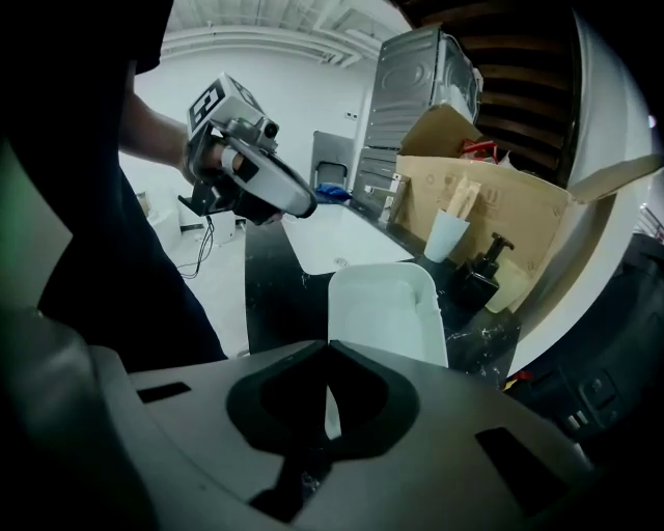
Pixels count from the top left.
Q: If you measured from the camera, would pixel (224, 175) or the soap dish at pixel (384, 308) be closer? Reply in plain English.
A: The soap dish at pixel (384, 308), it seems.
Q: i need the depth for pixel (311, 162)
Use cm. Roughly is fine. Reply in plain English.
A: About 199 centimetres.
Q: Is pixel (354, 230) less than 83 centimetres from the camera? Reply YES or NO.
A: YES.
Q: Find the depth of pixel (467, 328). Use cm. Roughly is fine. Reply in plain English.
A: Somewhere near 19 centimetres.
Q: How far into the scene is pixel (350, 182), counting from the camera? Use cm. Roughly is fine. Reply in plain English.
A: Looks like 235 centimetres.
